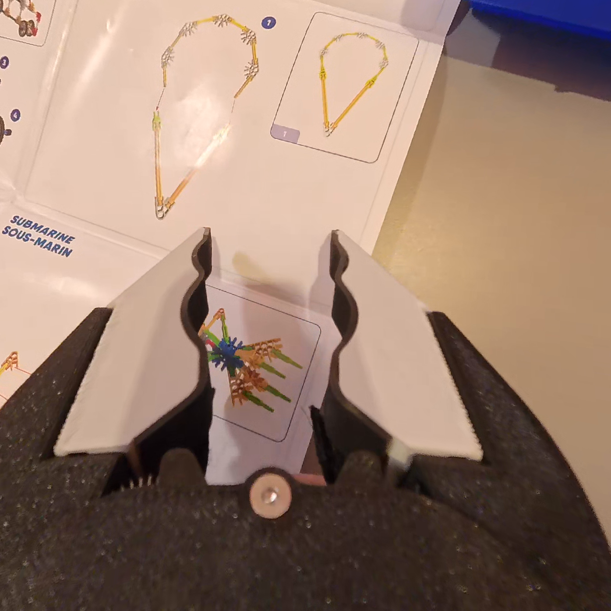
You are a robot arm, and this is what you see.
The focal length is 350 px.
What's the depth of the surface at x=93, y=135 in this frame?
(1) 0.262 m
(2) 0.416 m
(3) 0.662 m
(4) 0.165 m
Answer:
4
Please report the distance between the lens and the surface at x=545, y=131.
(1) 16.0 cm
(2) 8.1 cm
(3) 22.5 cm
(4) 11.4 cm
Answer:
1
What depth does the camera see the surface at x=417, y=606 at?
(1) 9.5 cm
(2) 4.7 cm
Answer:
2
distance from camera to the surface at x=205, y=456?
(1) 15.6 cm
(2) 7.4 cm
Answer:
1
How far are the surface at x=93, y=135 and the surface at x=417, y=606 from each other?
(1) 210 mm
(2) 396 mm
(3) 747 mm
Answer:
1
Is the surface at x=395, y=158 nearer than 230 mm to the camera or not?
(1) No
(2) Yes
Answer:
2
